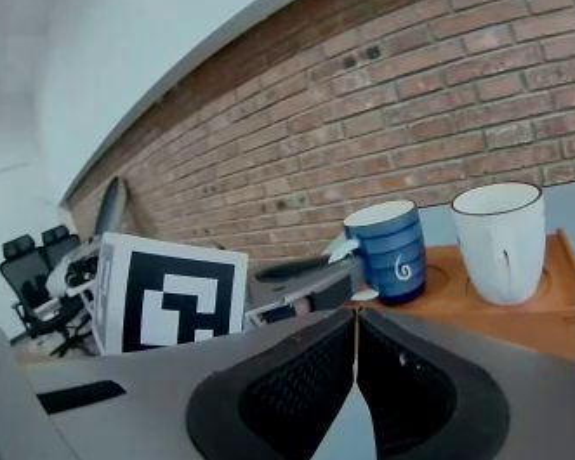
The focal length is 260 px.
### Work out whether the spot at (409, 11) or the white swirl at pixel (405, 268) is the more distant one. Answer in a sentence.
Of the spot at (409, 11) and the white swirl at pixel (405, 268), the one with the larger depth is the spot at (409, 11).

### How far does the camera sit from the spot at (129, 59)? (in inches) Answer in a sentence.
Looking through the camera, the spot at (129, 59) is about 38.0 in away.

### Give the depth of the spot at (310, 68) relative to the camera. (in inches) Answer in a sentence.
By my estimate, the spot at (310, 68) is 26.0 in from the camera.

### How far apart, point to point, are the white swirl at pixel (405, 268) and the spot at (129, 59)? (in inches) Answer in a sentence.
distance from the white swirl at pixel (405, 268) to the spot at (129, 59) is roughly 52.3 in

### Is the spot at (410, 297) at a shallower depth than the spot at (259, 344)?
no

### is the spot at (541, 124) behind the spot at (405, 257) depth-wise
yes

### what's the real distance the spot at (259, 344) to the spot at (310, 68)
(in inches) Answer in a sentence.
Taking depth into account, the spot at (259, 344) and the spot at (310, 68) are 29.8 in apart.

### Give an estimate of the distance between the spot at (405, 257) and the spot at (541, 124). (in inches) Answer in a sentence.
The real-world distance between the spot at (405, 257) and the spot at (541, 124) is approximately 21.1 in.

